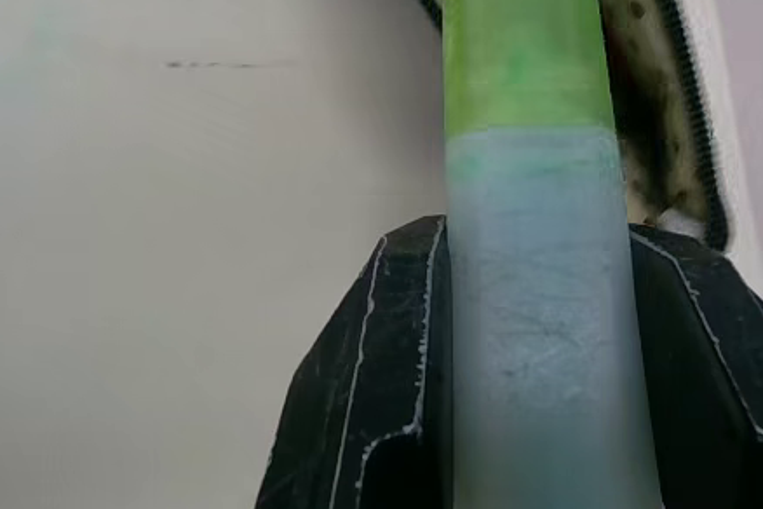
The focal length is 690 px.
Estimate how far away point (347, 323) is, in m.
0.069
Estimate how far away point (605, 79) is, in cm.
10.2
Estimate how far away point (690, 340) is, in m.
0.069
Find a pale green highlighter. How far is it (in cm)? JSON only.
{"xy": [554, 476], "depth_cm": 7.5}
